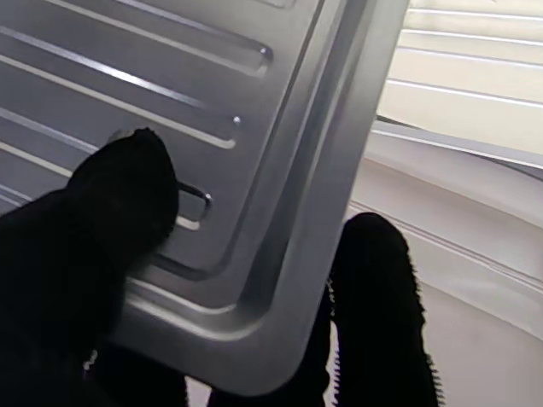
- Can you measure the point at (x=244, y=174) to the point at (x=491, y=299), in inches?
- 20.0 inches
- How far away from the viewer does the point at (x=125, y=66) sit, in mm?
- 123 millimeters
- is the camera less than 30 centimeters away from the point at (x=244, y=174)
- Yep
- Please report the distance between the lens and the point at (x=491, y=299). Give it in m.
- 0.564 meters
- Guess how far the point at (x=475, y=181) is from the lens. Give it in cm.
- 59.6 centimeters
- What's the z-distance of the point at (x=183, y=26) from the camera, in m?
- 0.131 meters
